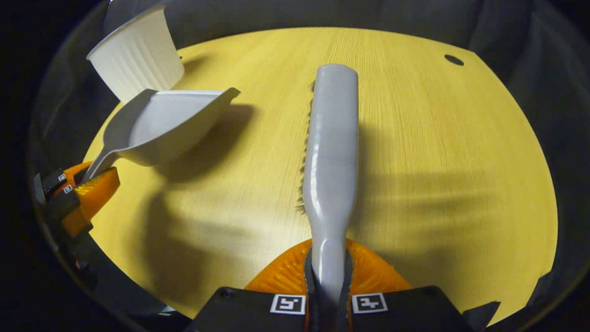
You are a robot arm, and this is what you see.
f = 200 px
- How far is the spot at x=426, y=104 located from the spot at x=427, y=204?
1. 4.1 inches 2. 6.6 inches
- 2
- please estimate depth for the desktop located at x=427, y=150
1. 1.9 inches 2. 7.8 inches 3. 3.8 inches 4. 16.0 inches
- 2
- depth of the spot at x=190, y=221 relative to the spot at x=427, y=204, how much more
1. 3.8 inches 2. 1.2 inches 3. 6.9 inches 4. 2.1 inches
- 2
- Can you tell how far the spot at x=294, y=315 is from the camera?
1. 2.2 inches 2. 5.7 inches 3. 3.6 inches 4. 9.3 inches
- 1
- What's the z-distance of the spot at x=380, y=121 from the camera?
1. 16.8 inches 2. 8.9 inches 3. 31.6 inches
- 2
- Which object has the greater depth, the spot at x=338, y=271 or the spot at x=426, y=104?
1. the spot at x=426, y=104 2. the spot at x=338, y=271
- 1
